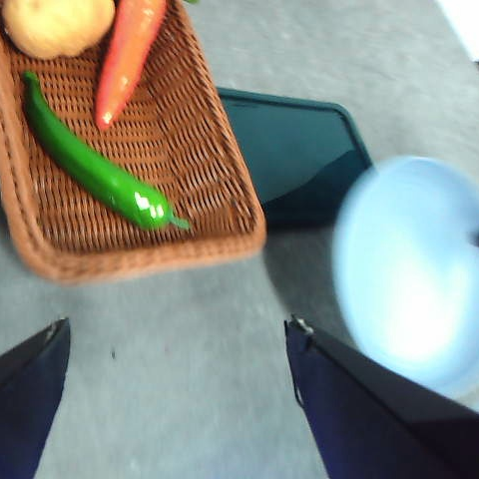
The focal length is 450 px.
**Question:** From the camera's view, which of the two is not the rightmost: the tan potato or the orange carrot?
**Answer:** The tan potato.

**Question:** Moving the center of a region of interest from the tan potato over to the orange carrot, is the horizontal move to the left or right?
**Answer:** Right.

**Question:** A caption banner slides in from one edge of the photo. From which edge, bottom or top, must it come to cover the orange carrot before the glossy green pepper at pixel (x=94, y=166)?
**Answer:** Top.

